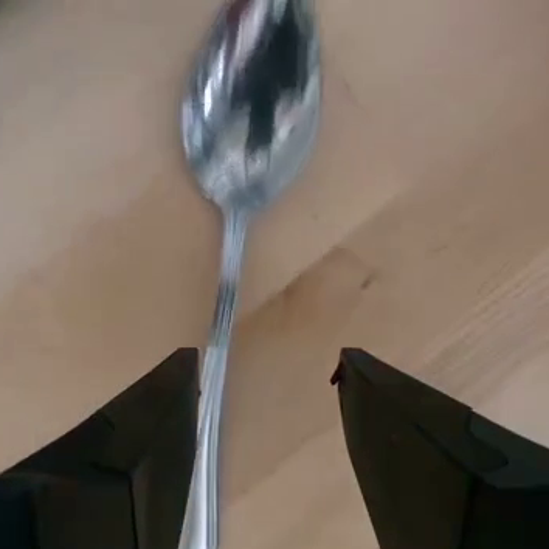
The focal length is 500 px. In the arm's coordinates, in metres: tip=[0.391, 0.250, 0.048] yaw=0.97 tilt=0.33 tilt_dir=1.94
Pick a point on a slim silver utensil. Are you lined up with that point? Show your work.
Slim silver utensil: at (252, 95)
Spot straight below the gripper: (233, 333)
Gap right in the picture ≈ 0.003 m
Gap up in the picture ≈ 0.070 m
Picture right, in the arm's axes = (cos(yaw), sin(yaw)) = (cos(0.97), sin(0.97)) = (0.565, 0.825)
Picture up, in the arm's axes = (-sin(yaw), cos(yaw)) = (-0.825, 0.565)
Move = gap right × picture right + gap up × picture up = 0.003 × (0.565, 0.825) + 0.070 × (-0.825, 0.565) = (-0.056, 0.042) m
Goal = tip + move = (0.391, 0.250) + (-0.056, 0.042) = (0.335, 0.292) m
Length of the move = √((-0.056)² + 0.042²) = 0.070 m
Lined up (within 0.02 m)? 0.070 ≥ 0.02, so no
